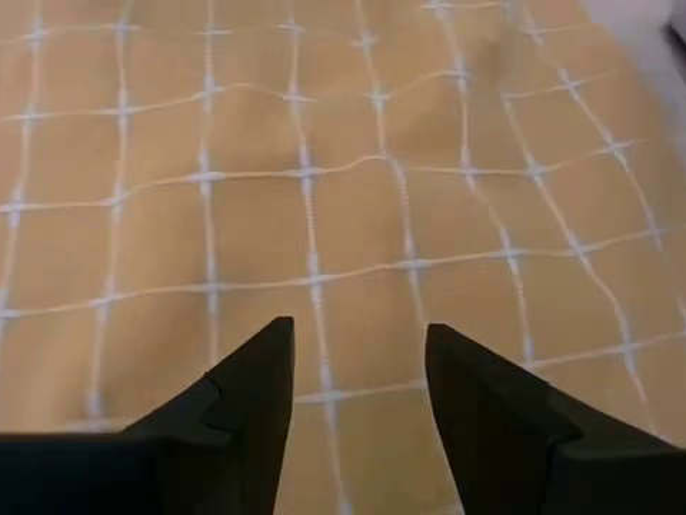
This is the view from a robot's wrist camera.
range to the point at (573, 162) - 18.1 centimeters
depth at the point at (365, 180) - 16.3 centimeters
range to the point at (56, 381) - 12.1 centimeters
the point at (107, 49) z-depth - 16.8 centimeters
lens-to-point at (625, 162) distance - 18.5 centimeters
